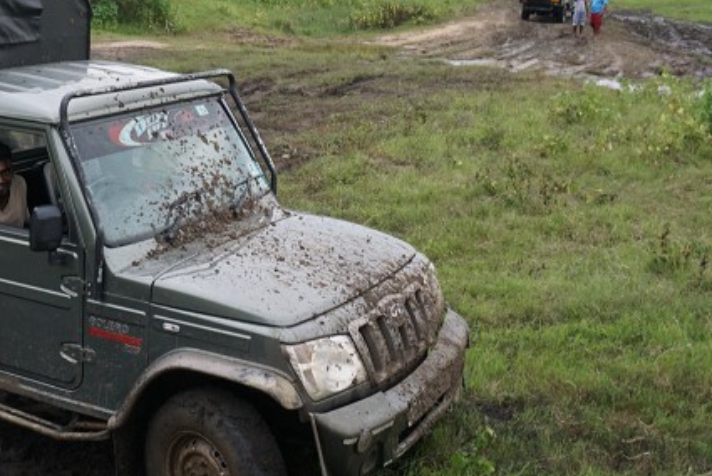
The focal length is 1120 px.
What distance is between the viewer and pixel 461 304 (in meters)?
8.06

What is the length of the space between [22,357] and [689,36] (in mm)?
28466

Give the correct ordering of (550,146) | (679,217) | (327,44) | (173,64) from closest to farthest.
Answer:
(679,217)
(550,146)
(173,64)
(327,44)

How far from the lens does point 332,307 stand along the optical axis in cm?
490

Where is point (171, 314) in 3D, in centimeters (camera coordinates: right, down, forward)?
(-79, 33, 478)

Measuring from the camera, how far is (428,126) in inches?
578

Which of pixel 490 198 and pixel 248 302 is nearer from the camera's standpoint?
pixel 248 302

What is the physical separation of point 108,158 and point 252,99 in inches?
470

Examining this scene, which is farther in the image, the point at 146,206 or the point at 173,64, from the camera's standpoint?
the point at 173,64

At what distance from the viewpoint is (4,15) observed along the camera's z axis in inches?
229

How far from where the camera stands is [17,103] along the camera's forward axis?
510 cm

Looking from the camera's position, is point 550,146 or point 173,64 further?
point 173,64

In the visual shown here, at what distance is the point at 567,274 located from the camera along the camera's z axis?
347 inches

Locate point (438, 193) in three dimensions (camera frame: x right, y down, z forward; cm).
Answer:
(76, -43, 1097)

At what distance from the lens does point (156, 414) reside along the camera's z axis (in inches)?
195

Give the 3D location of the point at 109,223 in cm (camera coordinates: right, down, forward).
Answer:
(-112, -6, 501)

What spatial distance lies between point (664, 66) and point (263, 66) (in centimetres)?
804

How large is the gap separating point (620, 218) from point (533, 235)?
1010 millimetres

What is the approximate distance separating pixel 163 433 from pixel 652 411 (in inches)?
118

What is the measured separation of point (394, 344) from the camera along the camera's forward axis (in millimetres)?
5154

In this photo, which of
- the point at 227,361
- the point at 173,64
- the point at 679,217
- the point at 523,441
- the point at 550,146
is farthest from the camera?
the point at 173,64

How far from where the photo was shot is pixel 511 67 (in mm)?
23162

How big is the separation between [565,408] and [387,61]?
639 inches
